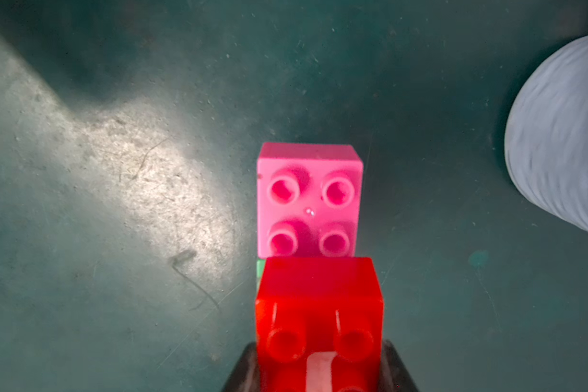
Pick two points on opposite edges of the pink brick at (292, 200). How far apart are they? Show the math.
Actual size ~ 3.0 cm
Opposite edges: (257, 200), (359, 200)
Apparent size = 359 - 257 = 102 px
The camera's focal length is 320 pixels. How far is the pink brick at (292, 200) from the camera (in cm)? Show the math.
Depth = focal length * actual size / apparent size = 320 * 3.0 / 102 = 9.4 cm
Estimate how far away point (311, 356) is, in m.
0.077
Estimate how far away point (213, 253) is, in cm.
21.4
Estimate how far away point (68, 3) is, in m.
0.167
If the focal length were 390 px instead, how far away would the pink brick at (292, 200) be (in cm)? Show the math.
Depth = focal length * actual size / apparent size = 390 * 3.0 / 102 = 11.5 cm
